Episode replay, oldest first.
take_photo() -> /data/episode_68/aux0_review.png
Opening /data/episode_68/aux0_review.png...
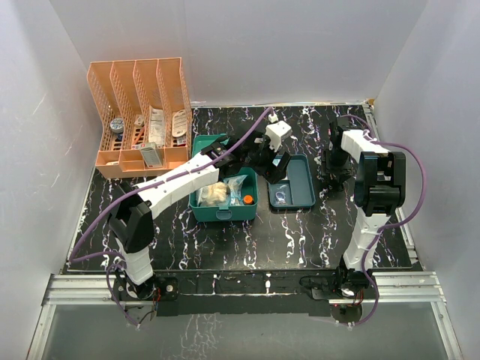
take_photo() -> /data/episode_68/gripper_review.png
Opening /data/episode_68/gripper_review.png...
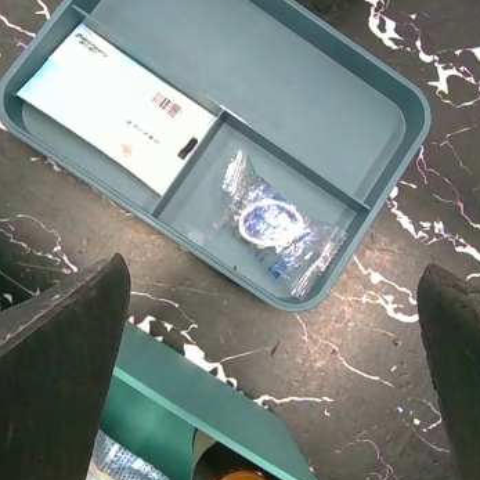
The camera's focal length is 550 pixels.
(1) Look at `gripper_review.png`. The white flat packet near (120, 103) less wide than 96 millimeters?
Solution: Yes.
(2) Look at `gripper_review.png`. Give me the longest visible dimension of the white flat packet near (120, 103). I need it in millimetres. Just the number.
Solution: 98
